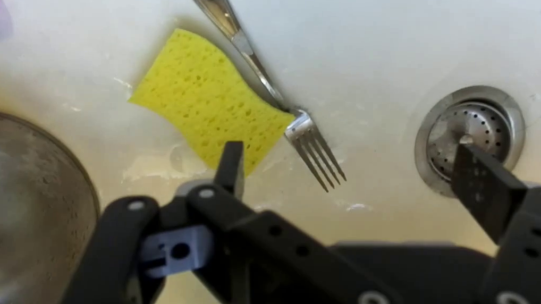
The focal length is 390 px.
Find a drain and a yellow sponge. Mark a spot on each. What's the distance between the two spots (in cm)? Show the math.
Drain: pixel (475, 115), depth ≈ 37.2 cm
Yellow sponge: pixel (194, 90), depth ≈ 31.8 cm
Offset in the image plane ≈ 25.8 cm
Depth offset = 37.2 − 31.8 = 5.4 cm
Straight-line distance = √(offset in the image plane² + depth offset²) = √(25.8² + 5.4²) = 26.4 cm
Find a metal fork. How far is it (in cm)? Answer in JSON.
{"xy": [303, 135], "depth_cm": 34.2}
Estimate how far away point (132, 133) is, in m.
0.33
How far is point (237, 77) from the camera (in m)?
0.32
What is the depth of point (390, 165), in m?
0.37
